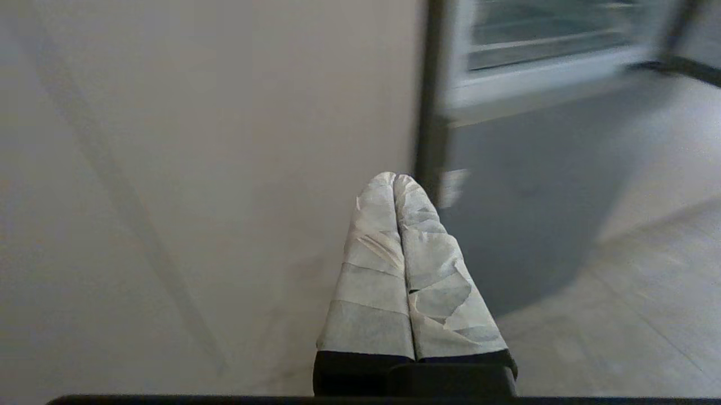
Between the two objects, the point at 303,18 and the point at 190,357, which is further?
the point at 190,357

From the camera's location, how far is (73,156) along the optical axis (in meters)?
0.422

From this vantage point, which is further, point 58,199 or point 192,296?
point 192,296

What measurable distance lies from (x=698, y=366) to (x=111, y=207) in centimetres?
153.3

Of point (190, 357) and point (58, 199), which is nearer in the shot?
point (58, 199)

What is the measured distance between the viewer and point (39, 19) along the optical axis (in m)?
0.356

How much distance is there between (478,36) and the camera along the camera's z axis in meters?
0.596

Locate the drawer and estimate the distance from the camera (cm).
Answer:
(541, 50), 61.4 cm

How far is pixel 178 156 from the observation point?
504 millimetres

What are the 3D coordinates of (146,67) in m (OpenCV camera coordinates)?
(-0.249, -0.164, 0.430)

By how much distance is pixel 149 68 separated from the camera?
432 millimetres

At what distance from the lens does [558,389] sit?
1.040m

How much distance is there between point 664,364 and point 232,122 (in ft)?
4.447

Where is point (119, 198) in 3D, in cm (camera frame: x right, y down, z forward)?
(-30.9, -1.1, 47.5)

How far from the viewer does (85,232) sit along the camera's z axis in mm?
480

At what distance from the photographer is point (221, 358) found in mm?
735

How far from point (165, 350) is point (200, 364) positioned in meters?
0.089

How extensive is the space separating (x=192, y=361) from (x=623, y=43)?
955mm
